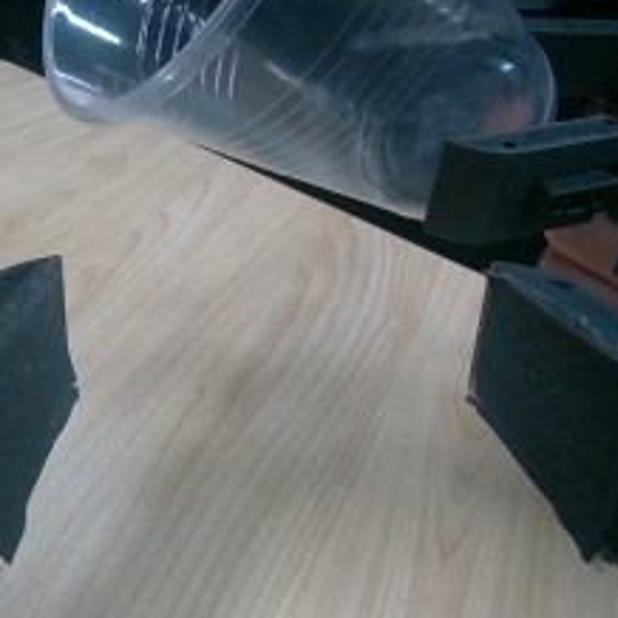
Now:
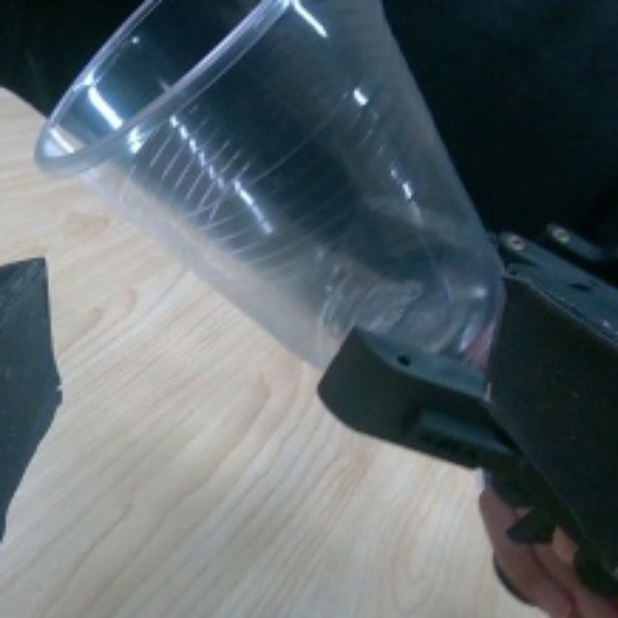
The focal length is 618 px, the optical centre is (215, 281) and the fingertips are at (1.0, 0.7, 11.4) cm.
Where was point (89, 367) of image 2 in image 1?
[138, 282]
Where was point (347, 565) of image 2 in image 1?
[413, 407]
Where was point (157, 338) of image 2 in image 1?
[196, 248]
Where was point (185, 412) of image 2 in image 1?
[231, 312]
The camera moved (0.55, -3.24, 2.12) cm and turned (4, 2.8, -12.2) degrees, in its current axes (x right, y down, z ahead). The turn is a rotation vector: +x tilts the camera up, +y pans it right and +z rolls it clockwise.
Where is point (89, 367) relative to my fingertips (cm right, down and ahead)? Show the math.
Match in image 1: (138, 282)
Lens distortion: small
Without the rotation = (138, 282) rotated by (-4, -2.8, 12.2) degrees = (104, 305)
Parallax in y = 305 − 367 = -62 px
Pixels from centre = 305 − 281 = 24 px
Depth = (focal length × move down − pixels from centre × move ahead) / parallax = (618 × (-3.24) − 24 × 2.12) / (-62) = (-2002.32 − 50.88) / (-62) = -2053.2 / (-62) = 33.1 cm
Right of the camera = (x − centre x) × depth / focal length = (89 − 215) × 33.1 / 618 = -6.7 cm
Down from the camera = (y − centre y) × depth / focal length = (367 − 281) × 33.1 / 618 = 4.6 cm
From the fingertips = (right, down, depth) − fingertips = (-6.7, 4.6, 33.1) − (1.0, 0.7, 11.4) = (-7.7, 3.9, 21.7) cm
Between the fingers? no
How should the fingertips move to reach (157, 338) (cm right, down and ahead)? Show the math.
Match in image 1: (196, 248)
Lens distortion: small
Without the rotation = (196, 248) rotated by (-4, -2.8, 12.2) degrees = (169, 284)
Parallax in y = 284 − 338 = -54 px
Pixels from centre = 284 − 281 = 3 px
Depth = (focal length × move down − pixels from centre × move ahead) / parallax = (618 × (-3.24) − 3 × 2.12) / (-54) = (-2002.32 − 6.36) / (-54) = -2008.68 / (-54) = 37.2 cm
Right of the camera = (x − centre x) × depth / focal length = (157 − 215) × 37.2 / 618 = -3.5 cm
Down from the camera = (y − centre y) × depth / focal length = (338 − 281) × 37.2 / 618 = 3.4 cm
From the fingertips = (right, down, depth) − fingertips = (-3.5, 3.4, 37.2) − (1.0, 0.7, 11.4) = (-4.5, 2.7, 25.8) cm
Between the fingers? no
